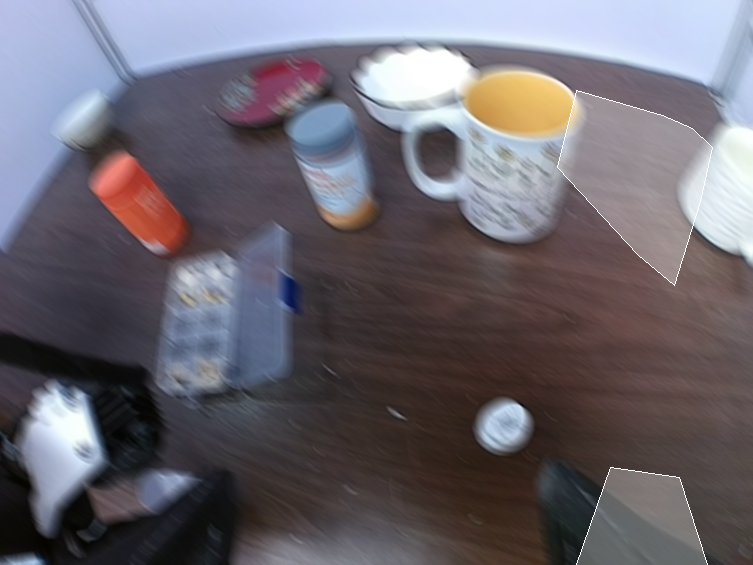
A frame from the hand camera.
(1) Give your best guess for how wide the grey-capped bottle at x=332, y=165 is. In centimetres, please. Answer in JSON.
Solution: {"result_cm": 5.0}
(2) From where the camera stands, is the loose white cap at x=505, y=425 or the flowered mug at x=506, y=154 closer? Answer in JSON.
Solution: {"result": "loose white cap"}
